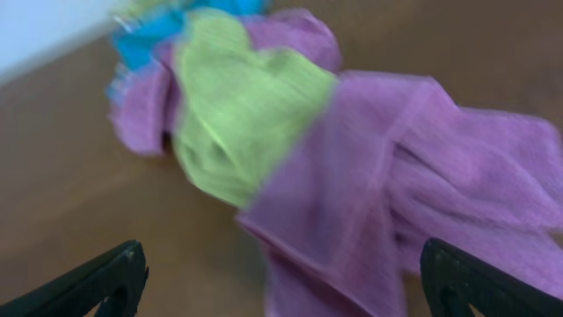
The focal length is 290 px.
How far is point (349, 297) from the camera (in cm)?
16.6
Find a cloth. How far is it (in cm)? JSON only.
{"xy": [259, 92], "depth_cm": 23.5}
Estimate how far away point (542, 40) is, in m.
0.28
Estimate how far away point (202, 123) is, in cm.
23.6
